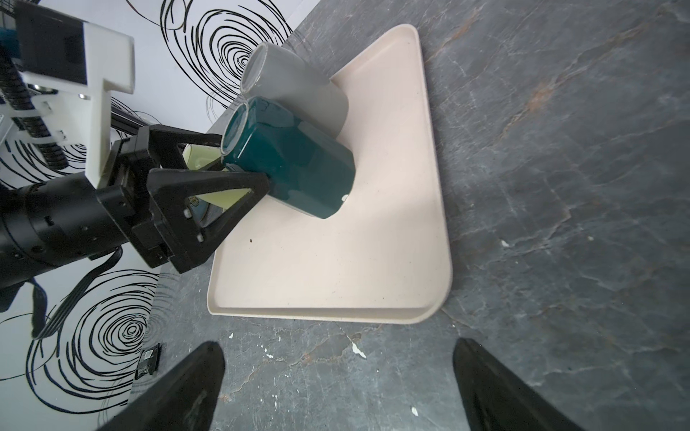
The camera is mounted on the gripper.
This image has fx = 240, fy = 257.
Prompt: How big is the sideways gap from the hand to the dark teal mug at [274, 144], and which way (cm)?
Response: left: 5 cm

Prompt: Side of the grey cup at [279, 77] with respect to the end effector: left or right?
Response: left

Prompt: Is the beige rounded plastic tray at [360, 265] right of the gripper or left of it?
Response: right

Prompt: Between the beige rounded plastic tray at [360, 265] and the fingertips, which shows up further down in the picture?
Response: the fingertips

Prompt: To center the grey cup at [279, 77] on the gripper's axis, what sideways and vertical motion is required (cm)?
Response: left: 6 cm, up: 9 cm

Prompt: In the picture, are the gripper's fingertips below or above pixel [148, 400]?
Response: above

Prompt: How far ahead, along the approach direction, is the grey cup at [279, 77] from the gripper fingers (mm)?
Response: 200 mm

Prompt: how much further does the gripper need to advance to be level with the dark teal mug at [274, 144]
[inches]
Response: 5 in

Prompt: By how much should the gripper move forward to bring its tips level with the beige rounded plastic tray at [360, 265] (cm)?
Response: 11 cm

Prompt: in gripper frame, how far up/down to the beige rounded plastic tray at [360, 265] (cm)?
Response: down: 5 cm

